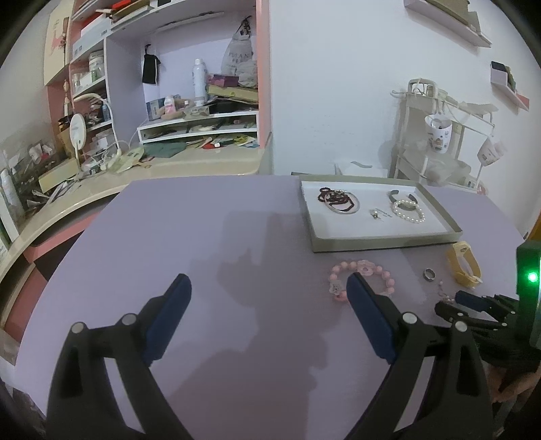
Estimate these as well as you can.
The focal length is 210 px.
Depth estimate for the point at (169, 96), please. Report lengths in cm.
Answer:
65.1cm
Give me the direct distance from the point at (96, 256) to the point at (393, 314). Report lengths in cm.
Answer:
40.1cm
Which lies at a shorter distance from the camera: the point at (362, 190) or the point at (303, 359)?
Answer:
the point at (303, 359)
Is the point at (257, 278) farther from the camera than the point at (393, 314), or is it the other way around?
Answer:
the point at (257, 278)
What's the distance to the point at (378, 377) from the camera position, in cm?
Answer:
13.9cm
